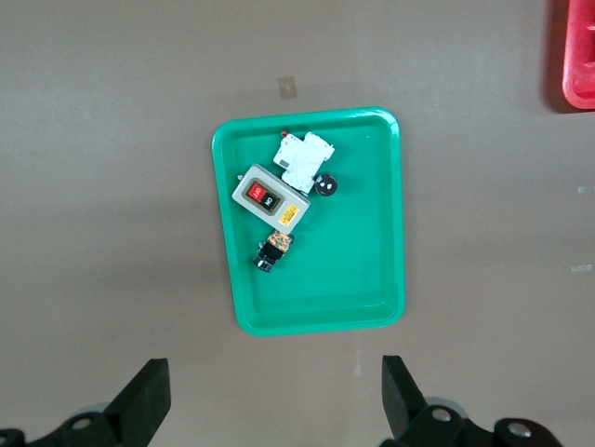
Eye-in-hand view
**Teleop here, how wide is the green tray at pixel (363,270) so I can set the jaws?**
~266 mm.

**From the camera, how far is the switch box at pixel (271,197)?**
~496 mm.

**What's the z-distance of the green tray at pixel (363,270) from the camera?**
~574 mm.

